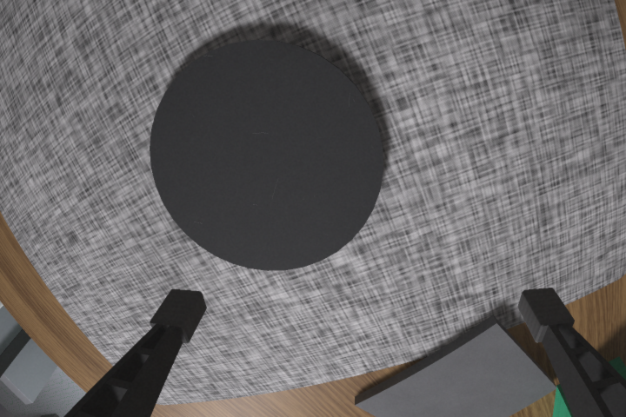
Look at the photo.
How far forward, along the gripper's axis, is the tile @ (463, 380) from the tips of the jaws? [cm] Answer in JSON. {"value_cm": 4.9}
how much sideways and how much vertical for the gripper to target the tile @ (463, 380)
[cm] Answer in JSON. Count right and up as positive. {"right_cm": 5.9, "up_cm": -10.0}
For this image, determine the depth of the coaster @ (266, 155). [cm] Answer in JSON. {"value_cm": 12.7}
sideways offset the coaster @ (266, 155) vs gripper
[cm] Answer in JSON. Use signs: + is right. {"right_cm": -3.5}
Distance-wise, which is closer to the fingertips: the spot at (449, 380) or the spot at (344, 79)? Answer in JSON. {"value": "spot at (344, 79)"}
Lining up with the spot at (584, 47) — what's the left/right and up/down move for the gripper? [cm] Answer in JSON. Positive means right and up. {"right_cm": 8.8, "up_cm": 7.5}
